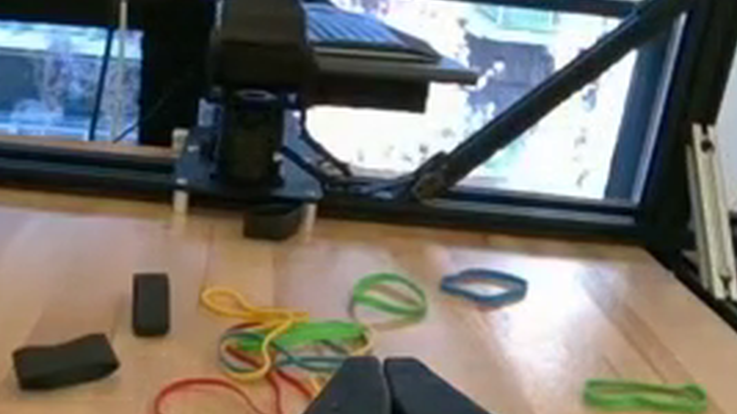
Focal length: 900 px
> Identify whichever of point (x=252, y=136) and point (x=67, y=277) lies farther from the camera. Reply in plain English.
Between point (x=252, y=136) and point (x=67, y=277), the object deeper in the scene is point (x=252, y=136).
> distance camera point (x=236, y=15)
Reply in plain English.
The z-distance from the camera to point (x=236, y=15) is 688 mm.
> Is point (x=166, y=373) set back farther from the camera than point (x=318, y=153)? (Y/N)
N
